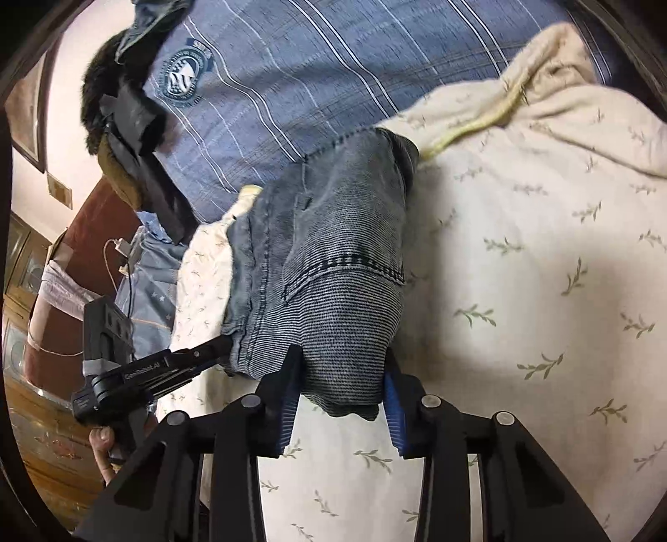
[INFO] depth of point x=288, y=127: 31.1 centimeters
[INFO] depth of point x=436, y=452: 5.4 centimeters
[INFO] depth of point x=433, y=337: 14.6 centimeters
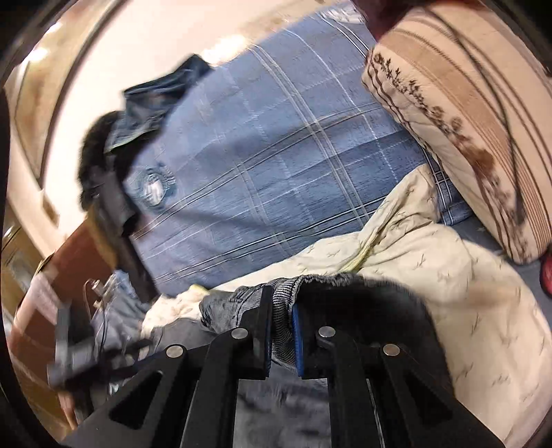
[INFO] depth of point x=281, y=202: 39.4 centimeters
[INFO] depth of point x=287, y=79: 31.6 centimeters
[INFO] depth of point x=308, y=243: 40.8 centimeters
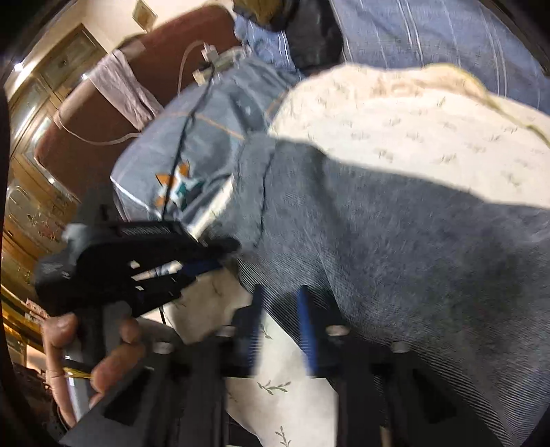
[INFO] depth of point x=437, y=191: 12.1 centimeters
[INFO] depth of point x=287, y=67: 37.2 centimeters
[INFO] depth of point x=135, y=152: 33.9 centimeters
